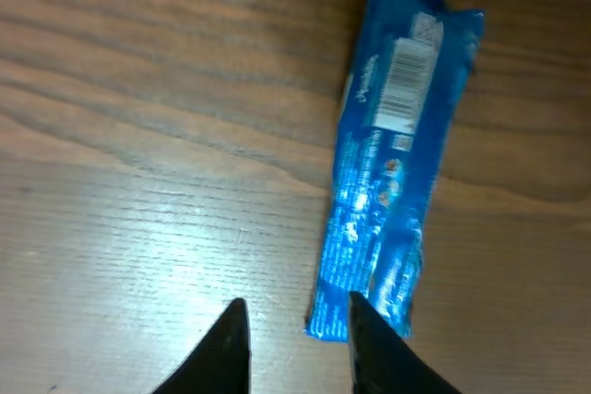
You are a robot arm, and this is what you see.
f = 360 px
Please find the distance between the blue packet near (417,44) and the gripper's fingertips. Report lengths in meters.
0.129
